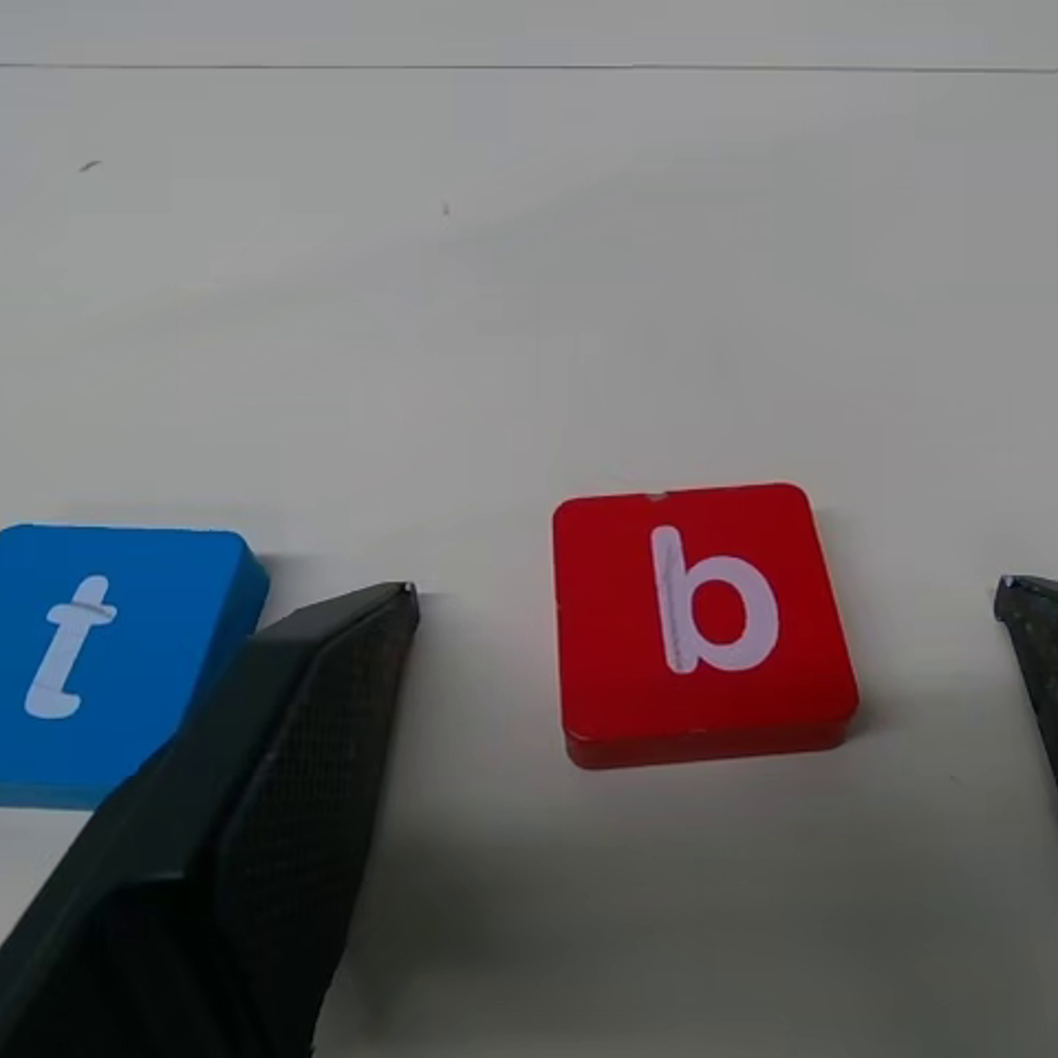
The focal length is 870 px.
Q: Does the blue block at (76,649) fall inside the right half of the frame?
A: no
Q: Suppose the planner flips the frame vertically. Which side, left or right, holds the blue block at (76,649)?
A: left
